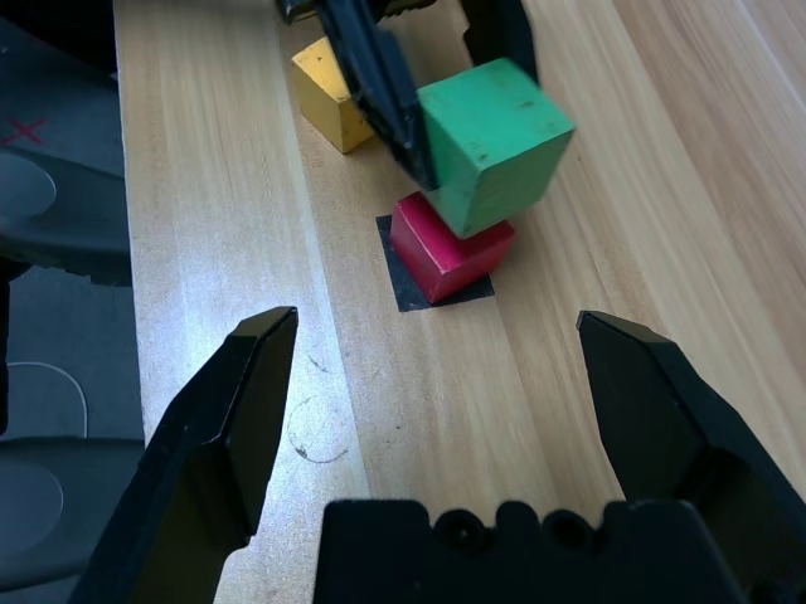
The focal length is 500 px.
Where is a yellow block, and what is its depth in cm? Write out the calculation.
Location: (329, 107)
Edges: (302, 51), (351, 150)
Size in the image = √((351 − 302)² + (150 − 51)²) = 110 px
Physical size ≈ 5.3 cm
Depth = focal length × physical size / size in the image = 500 × 5.3 / 110 = 24.1 cm
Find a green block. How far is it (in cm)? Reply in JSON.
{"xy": [499, 137], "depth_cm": 16.2}
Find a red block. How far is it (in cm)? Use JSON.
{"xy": [443, 263], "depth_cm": 20.5}
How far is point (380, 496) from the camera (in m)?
0.21
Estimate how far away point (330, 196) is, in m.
0.26
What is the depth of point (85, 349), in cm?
98.3
